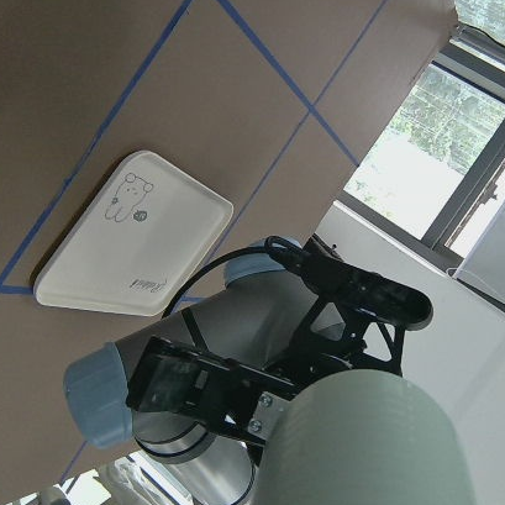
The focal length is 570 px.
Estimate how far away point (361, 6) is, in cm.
91.3
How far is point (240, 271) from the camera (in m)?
0.492
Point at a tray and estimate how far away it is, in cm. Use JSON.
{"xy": [135, 240], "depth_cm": 76.9}
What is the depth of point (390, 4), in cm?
99.4
